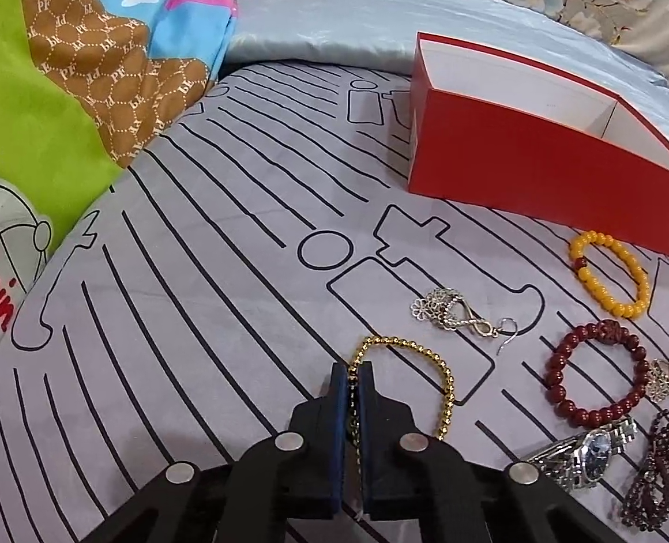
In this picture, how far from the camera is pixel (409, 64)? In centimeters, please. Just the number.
32.6
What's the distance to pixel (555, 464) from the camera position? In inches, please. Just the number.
3.9
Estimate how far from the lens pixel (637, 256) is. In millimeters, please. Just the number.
179
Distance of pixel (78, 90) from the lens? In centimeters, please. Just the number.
22.6
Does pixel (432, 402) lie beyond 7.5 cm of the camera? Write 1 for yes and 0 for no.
1
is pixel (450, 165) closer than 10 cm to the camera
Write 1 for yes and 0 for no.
0
